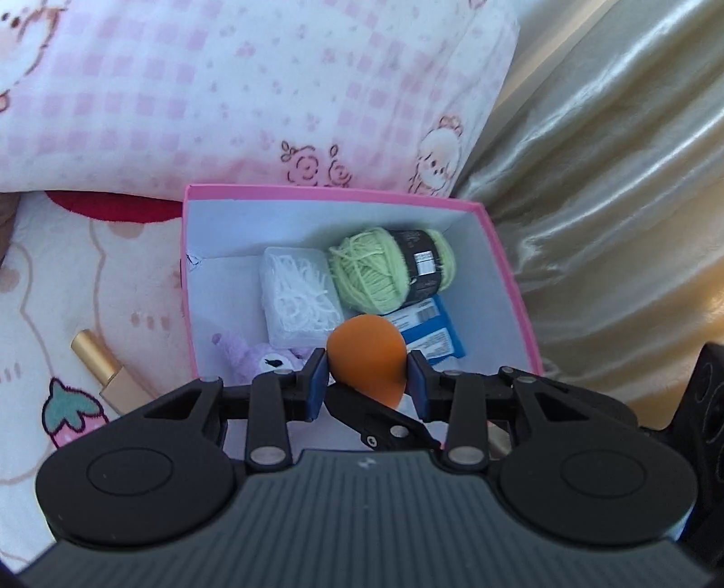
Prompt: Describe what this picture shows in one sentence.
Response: A black gripper holds a round orange object over an open pink-edged box containing green yarn, a clear case, a blue and white packet and a purple plush toy, with patterned bedding and a shiny gold curtain around it.

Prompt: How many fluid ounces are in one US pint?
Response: 16 fluid ounces

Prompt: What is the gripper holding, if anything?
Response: A round orange object

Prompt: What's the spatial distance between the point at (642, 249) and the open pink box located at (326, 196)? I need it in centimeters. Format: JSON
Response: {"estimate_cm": 51.9}

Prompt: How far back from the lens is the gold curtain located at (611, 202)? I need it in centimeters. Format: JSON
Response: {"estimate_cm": 41.8}

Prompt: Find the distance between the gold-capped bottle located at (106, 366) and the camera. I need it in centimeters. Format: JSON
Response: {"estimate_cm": 19.2}

